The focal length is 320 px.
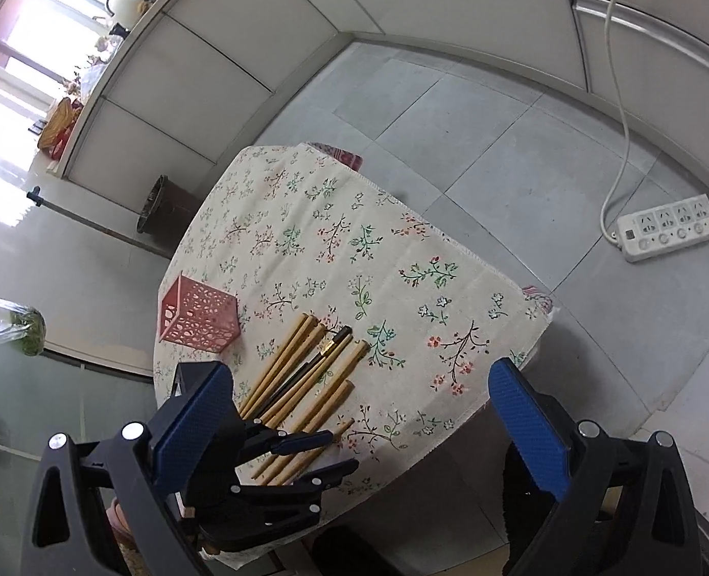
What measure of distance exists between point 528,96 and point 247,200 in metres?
0.650

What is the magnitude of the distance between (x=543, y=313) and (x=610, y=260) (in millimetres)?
310

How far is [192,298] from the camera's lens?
1.280 feet

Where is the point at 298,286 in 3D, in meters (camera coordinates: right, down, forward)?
(-0.069, -0.001, 0.382)

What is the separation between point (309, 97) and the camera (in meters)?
1.119

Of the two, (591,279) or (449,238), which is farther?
(591,279)

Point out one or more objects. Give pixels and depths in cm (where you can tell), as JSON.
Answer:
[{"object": "holder", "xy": [197, 317], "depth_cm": 38.1}, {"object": "dark bin", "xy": [162, 208], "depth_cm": 102.7}, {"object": "white power strip", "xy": [667, 227]}]

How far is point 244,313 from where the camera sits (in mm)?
436

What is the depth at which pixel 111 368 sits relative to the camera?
1.867ft

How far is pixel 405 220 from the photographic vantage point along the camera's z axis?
1.052 ft

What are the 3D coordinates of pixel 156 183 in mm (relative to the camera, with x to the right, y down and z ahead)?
(-886, -455, 1140)

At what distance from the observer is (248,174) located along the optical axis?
56.4 centimetres

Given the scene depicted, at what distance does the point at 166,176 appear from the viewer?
1.054 meters

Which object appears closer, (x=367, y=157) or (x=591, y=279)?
(x=591, y=279)

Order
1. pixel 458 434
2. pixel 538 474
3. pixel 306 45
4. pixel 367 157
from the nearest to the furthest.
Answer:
1. pixel 538 474
2. pixel 458 434
3. pixel 367 157
4. pixel 306 45

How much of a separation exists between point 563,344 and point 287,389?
0.406 m

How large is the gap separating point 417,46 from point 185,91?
910 millimetres

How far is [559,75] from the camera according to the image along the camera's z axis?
40.1 cm
